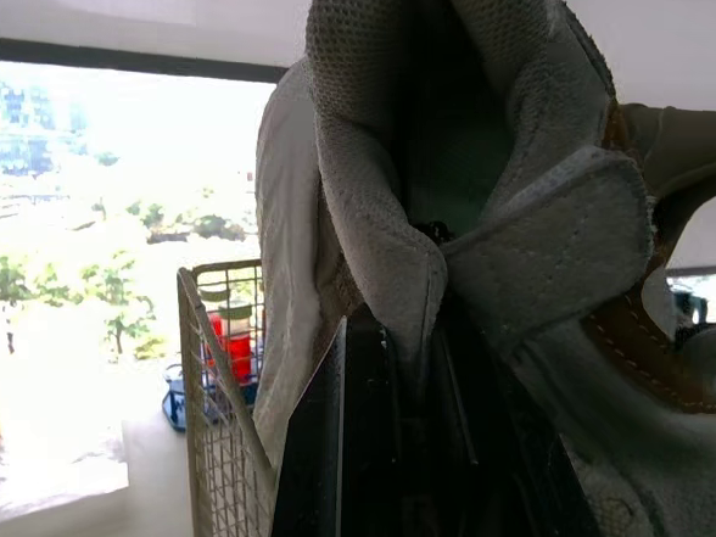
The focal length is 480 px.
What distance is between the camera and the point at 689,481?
8.0 centimetres

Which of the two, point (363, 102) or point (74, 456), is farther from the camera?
point (74, 456)

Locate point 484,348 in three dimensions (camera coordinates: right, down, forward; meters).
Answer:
(0.018, 0.012, 0.070)

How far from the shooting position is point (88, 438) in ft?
1.520

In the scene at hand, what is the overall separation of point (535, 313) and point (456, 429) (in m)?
0.027

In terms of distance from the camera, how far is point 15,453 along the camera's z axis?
434mm

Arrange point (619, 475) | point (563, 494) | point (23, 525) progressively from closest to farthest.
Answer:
point (563, 494)
point (619, 475)
point (23, 525)

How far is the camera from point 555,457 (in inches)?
2.41

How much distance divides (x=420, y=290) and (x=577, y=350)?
3.1 centimetres

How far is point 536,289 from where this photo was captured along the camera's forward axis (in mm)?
77

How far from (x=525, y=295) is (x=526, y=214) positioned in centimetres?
1.3

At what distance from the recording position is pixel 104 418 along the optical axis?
50.2 cm

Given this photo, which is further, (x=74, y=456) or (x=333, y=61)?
(x=74, y=456)

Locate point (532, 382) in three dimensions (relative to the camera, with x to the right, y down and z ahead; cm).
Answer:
(3.0, 2.0, 8.2)

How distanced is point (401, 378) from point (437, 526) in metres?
0.022

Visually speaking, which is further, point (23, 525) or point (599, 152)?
point (23, 525)

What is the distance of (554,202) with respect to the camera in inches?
2.80

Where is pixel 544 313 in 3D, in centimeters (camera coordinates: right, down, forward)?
(3.0, 0.7, 7.8)

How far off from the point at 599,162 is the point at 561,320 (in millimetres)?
26

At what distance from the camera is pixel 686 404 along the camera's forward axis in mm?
82

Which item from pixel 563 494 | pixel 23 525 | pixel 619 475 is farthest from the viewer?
pixel 23 525

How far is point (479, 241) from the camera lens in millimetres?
76

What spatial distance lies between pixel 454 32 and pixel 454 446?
6.4 cm
